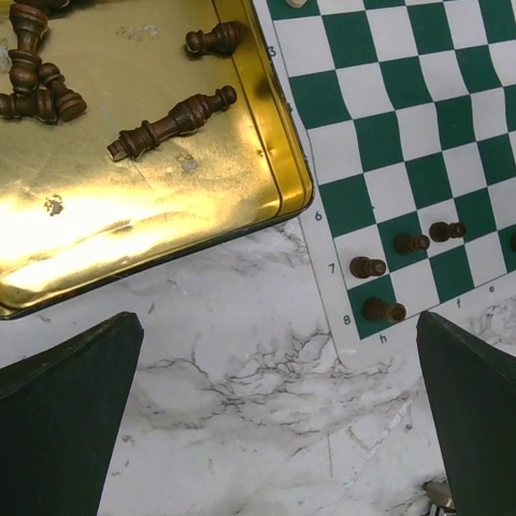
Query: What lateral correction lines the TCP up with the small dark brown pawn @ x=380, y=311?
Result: 2.5 in to the right.
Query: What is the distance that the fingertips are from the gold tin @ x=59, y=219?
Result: 6.4 in.
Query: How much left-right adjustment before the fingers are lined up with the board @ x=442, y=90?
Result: 4.7 in to the right.
